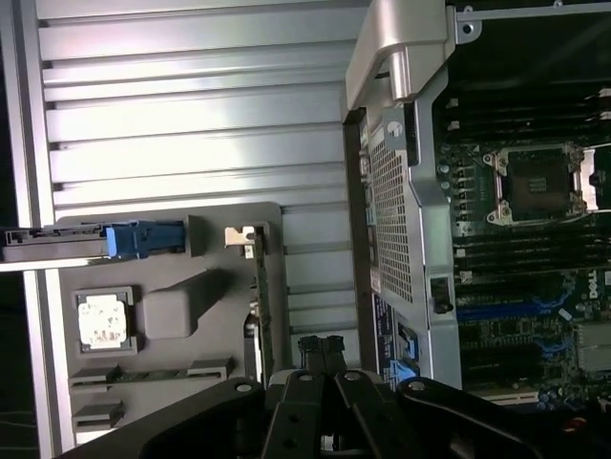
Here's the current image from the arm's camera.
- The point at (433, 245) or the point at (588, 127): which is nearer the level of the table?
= point at (588, 127)
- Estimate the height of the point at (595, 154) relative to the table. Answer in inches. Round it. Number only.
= 1
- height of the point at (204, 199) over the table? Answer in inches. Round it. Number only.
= 0
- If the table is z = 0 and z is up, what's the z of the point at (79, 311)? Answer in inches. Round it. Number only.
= 1
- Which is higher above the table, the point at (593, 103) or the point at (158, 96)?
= point at (593, 103)
